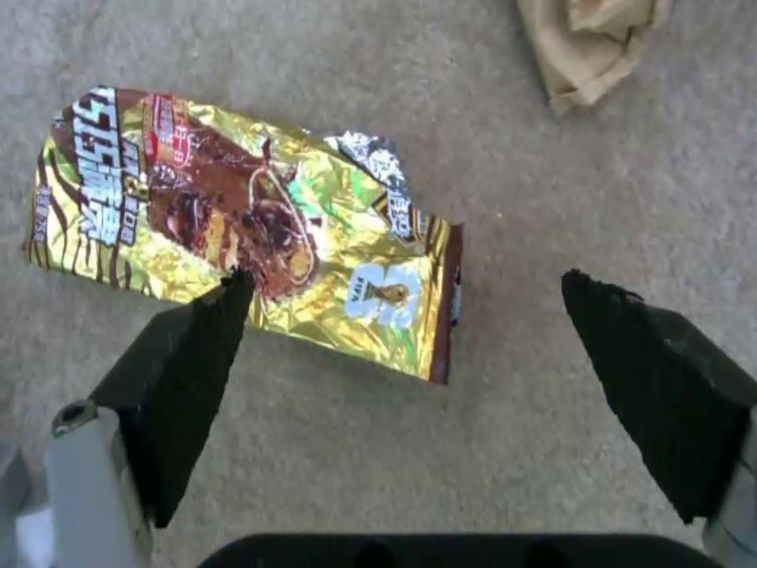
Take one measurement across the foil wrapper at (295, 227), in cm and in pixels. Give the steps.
Actual size ≈ 17.9 cm
Opposite edges: (40, 151), (460, 276)
Size in the image = sqrt((460 - 40)^2 + (276 - 151)^2) = 438 px
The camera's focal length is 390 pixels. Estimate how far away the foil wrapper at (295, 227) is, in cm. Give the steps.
Distance = focal length * actual size / size in the image = 390 * 17.9 / 438 = 15.9 cm
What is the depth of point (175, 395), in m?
0.08
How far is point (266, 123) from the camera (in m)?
0.16
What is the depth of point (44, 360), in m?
0.17
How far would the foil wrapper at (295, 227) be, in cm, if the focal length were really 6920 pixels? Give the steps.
Distance = focal length * actual size / size in the image = 6920 * 17.9 / 438 = 282.8 cm
